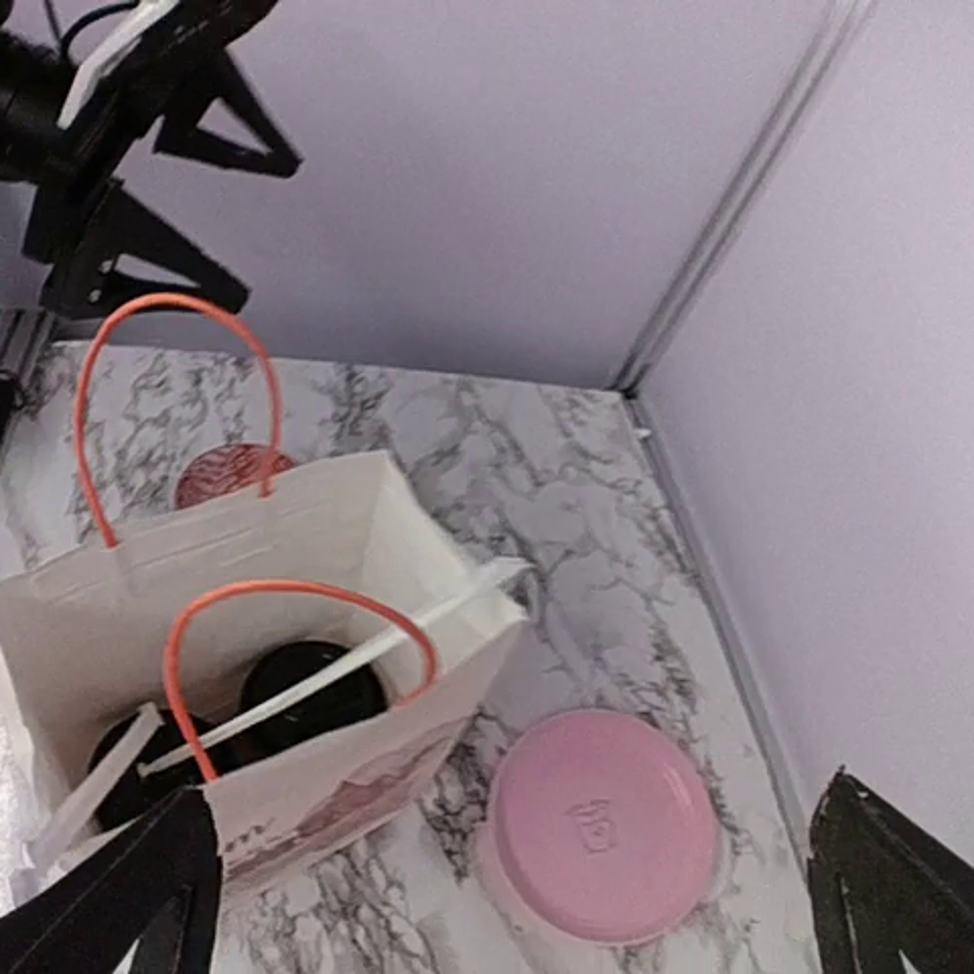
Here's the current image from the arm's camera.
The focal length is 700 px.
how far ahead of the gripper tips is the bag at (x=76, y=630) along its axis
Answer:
5.8 inches.
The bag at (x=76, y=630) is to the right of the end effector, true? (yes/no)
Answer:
No.
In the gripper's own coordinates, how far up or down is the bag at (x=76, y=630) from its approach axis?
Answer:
3.4 inches down.
